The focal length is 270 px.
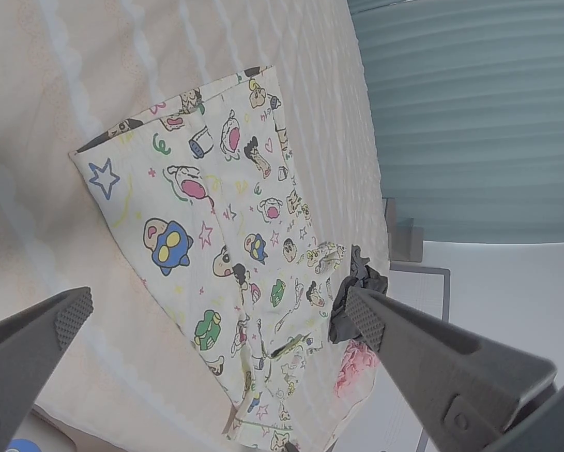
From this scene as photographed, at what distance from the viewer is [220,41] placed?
27.4 centimetres

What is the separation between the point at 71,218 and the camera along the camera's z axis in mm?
154

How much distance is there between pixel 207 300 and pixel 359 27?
157.3cm

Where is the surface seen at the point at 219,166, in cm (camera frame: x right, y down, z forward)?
(-6.8, -6.5, 28.7)

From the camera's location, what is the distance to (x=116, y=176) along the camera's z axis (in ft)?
0.546

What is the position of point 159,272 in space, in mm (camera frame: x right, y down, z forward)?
(-106, 45, 225)

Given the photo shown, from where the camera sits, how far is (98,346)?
0.618 ft

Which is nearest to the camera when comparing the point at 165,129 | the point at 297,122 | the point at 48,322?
the point at 48,322

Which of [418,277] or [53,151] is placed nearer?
[53,151]

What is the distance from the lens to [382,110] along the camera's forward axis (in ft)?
4.997

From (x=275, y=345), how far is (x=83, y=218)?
0.401m

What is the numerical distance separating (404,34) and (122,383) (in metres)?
1.701

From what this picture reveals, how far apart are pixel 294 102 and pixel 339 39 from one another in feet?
1.703

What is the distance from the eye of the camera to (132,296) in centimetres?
21.1

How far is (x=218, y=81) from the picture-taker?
0.905ft

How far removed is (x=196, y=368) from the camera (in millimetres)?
300

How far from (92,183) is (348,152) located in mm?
788

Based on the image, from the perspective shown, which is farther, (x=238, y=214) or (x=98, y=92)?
(x=238, y=214)

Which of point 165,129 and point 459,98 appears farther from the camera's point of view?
point 459,98

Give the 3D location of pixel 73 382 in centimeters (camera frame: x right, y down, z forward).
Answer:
(-16.1, 14.4, 17.1)

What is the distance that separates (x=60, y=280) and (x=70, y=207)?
5.5 centimetres

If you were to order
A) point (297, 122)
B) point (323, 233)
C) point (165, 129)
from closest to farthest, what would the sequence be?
point (165, 129) → point (297, 122) → point (323, 233)

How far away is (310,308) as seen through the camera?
0.573m
